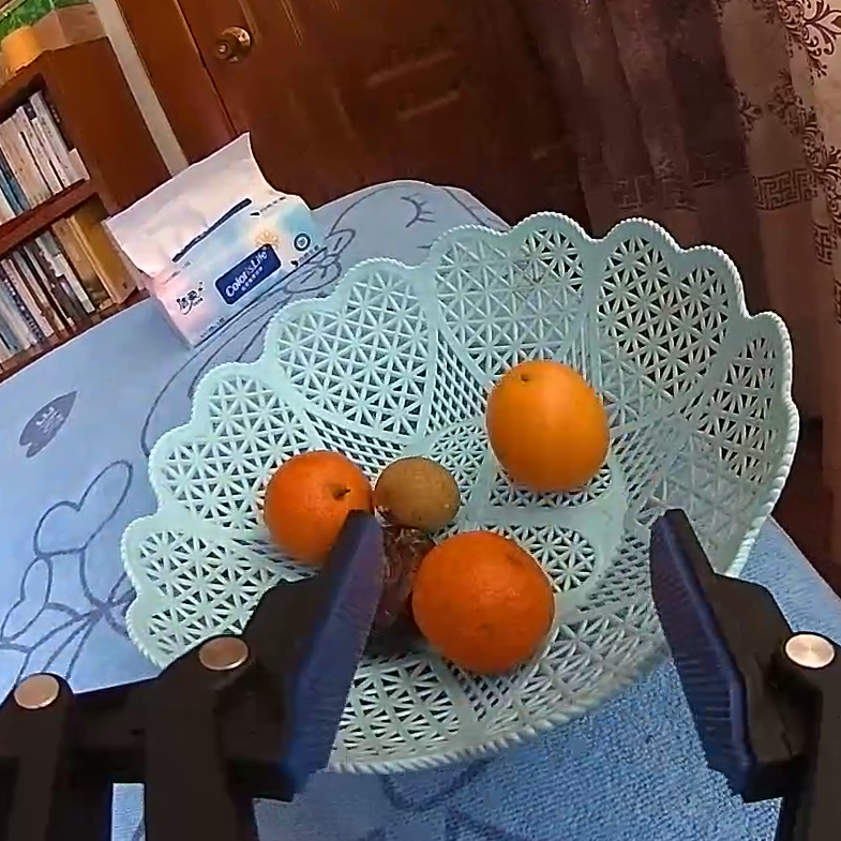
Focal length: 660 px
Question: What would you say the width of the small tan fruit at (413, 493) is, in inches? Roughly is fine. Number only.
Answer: 1

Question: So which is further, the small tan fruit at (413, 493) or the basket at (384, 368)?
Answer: basket

